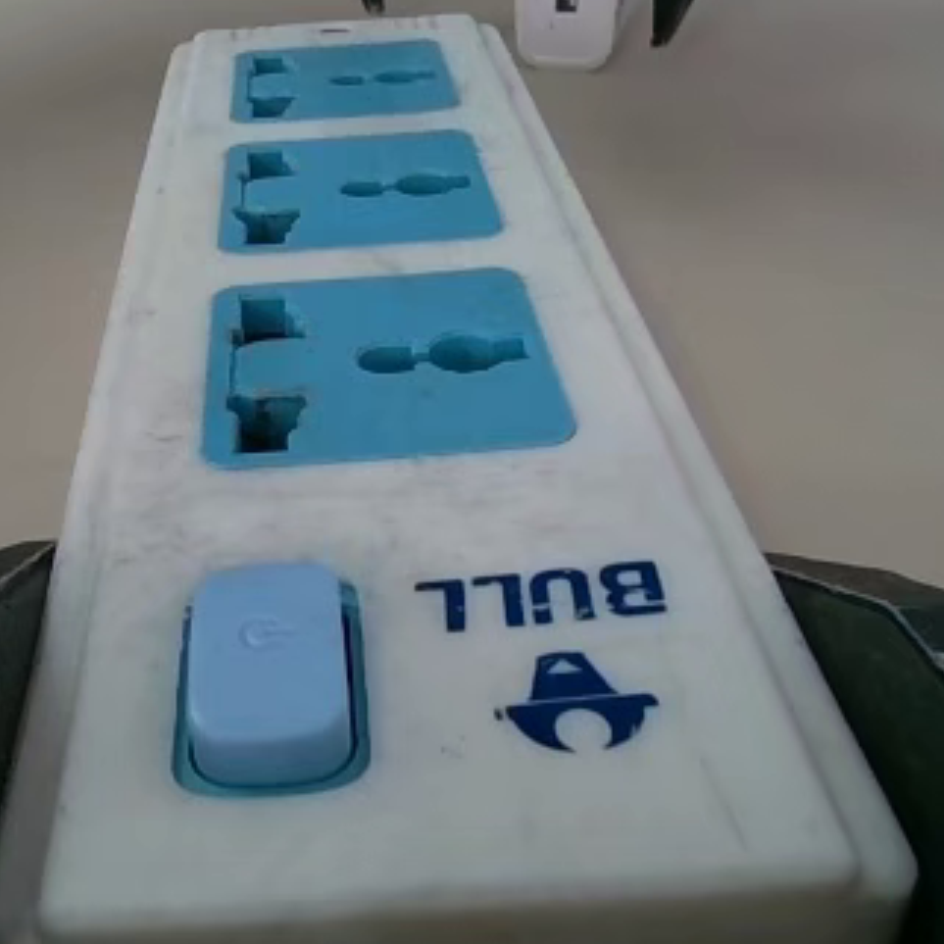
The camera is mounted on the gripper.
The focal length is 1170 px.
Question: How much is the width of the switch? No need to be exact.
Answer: I'd say 10 mm.

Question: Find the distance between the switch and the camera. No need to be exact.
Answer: The camera is 76 mm from the switch.

